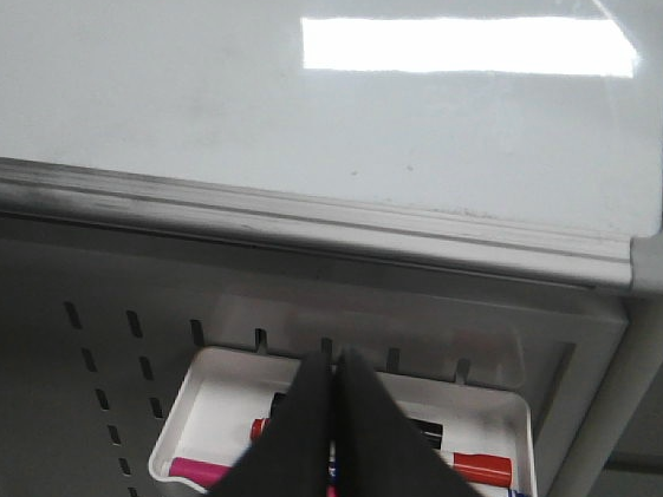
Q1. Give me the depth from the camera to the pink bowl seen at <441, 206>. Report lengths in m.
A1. No pink bowl in view, so I can't say.

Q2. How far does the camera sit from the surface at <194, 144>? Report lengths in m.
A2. 0.238 meters

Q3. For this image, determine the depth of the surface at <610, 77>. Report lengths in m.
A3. 0.226 meters

